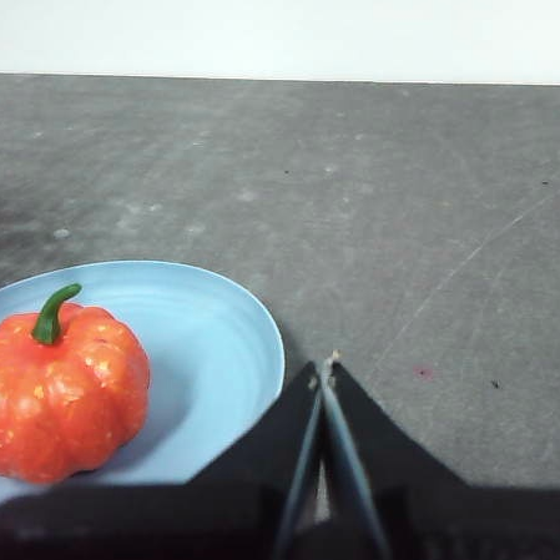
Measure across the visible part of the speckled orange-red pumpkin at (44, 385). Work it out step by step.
True size: about 7.8 cm
Edge pixels: (2, 322), (98, 465)
Apparent size = sqrt((98 - 2)^2 + (465 - 322)^2) = 172 px
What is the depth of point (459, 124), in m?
0.60
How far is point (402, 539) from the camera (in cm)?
6.1
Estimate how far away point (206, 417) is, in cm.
27.5
